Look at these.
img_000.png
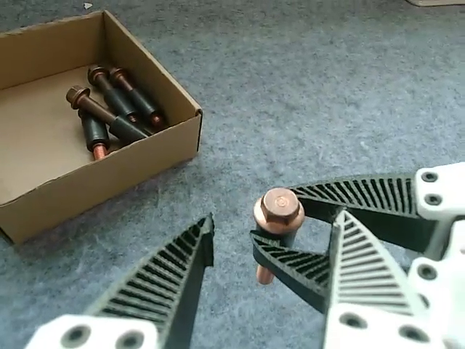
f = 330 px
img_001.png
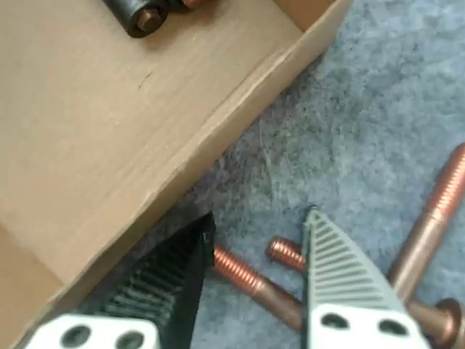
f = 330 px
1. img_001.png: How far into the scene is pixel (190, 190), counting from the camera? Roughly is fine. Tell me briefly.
About 13 cm.
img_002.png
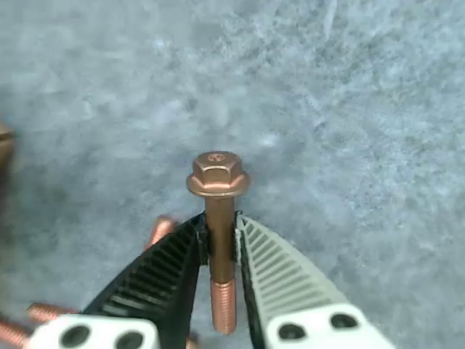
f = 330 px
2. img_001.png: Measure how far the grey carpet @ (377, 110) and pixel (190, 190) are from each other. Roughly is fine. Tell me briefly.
Around 8 cm.
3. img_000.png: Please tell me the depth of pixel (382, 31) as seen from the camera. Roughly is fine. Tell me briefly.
Roughly 47 cm from the viewpoint.
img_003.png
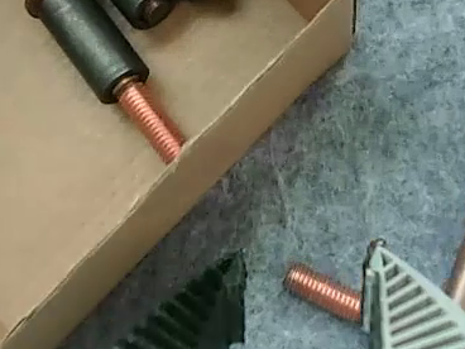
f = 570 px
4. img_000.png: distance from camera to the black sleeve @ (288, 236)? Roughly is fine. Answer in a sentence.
It's 14 cm away.
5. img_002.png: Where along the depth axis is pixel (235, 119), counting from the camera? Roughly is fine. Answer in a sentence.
The depth is 13 cm.
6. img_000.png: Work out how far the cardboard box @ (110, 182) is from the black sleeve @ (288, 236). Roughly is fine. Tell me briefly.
About 15 cm.
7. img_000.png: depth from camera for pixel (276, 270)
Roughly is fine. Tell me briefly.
About 13 cm.
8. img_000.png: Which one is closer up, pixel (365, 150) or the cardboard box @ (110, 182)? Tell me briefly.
The cardboard box @ (110, 182), by the look of it.
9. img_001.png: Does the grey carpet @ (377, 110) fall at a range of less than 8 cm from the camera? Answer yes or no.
No.
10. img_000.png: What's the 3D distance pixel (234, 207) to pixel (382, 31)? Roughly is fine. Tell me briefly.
approx 38 cm
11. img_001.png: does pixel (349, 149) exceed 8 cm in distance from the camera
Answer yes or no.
Yes.
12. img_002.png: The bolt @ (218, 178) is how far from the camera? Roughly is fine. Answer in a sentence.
That's 11 cm.
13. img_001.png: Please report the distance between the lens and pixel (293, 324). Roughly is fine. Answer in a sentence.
I'd estimate 12 cm.
